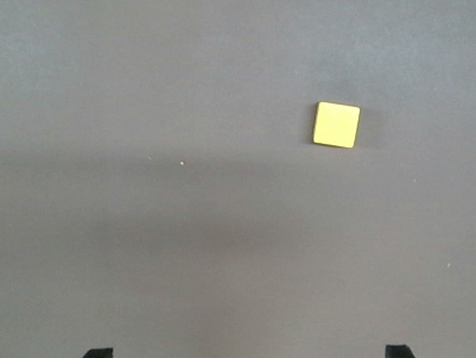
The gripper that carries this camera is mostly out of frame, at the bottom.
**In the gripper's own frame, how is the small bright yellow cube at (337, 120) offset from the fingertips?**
3.3 inches to the right, 3.7 inches up, 16.2 inches forward.

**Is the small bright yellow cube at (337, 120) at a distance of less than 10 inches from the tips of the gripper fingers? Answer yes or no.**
No.

